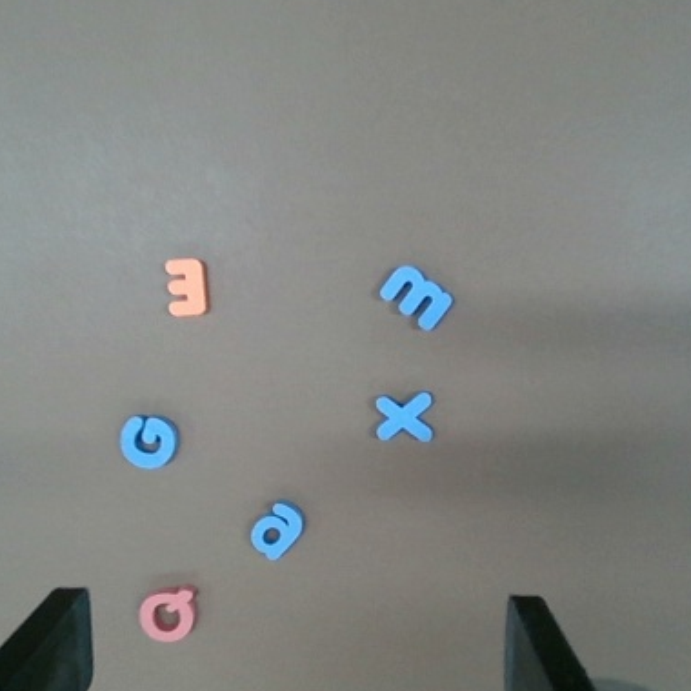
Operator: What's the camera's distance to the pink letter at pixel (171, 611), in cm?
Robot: 43.2 centimetres, roughly.
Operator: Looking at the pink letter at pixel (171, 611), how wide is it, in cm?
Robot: I'd say 3.5 centimetres.
